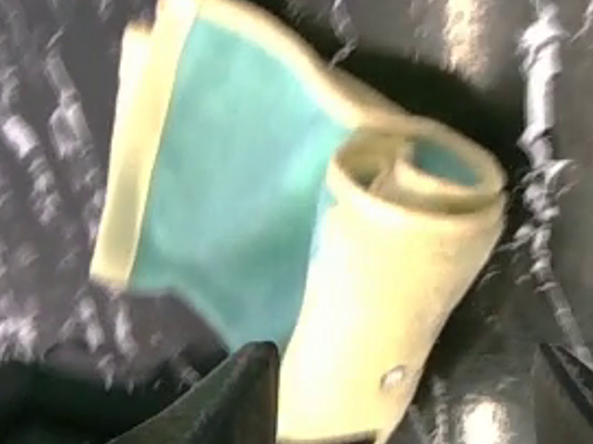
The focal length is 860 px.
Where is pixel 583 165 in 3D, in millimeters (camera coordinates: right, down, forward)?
(79, -16, 229)

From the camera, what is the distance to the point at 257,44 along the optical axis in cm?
28.6

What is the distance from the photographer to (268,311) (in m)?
0.330

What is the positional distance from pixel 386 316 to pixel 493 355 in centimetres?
5.3

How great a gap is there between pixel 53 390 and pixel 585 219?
0.537 feet

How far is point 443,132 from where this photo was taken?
245 mm

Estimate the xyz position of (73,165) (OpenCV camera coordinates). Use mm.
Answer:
(-107, -27, 439)

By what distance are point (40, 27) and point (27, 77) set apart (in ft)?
0.115

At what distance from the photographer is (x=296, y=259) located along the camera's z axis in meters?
0.307

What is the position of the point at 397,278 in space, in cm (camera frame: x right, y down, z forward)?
(2.8, 1.6, 23.7)

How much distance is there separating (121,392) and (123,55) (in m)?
0.134

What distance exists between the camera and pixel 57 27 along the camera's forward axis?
0.403 meters

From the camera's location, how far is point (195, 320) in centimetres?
41.0

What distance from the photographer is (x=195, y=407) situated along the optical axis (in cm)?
11.2

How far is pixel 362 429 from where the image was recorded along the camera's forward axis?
0.285 m

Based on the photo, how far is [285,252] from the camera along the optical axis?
0.311m

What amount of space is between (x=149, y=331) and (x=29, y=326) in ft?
0.468
